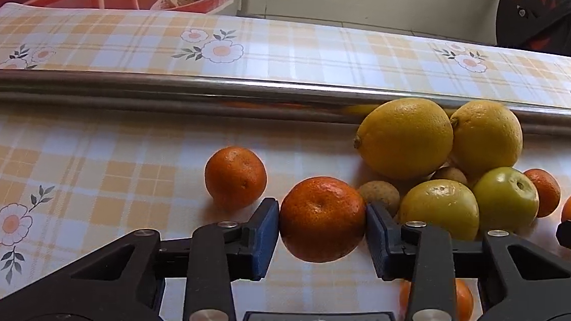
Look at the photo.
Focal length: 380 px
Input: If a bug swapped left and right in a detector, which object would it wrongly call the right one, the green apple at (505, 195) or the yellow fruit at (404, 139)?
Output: the yellow fruit
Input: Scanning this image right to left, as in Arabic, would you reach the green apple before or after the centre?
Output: before
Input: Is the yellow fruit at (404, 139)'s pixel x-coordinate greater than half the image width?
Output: yes
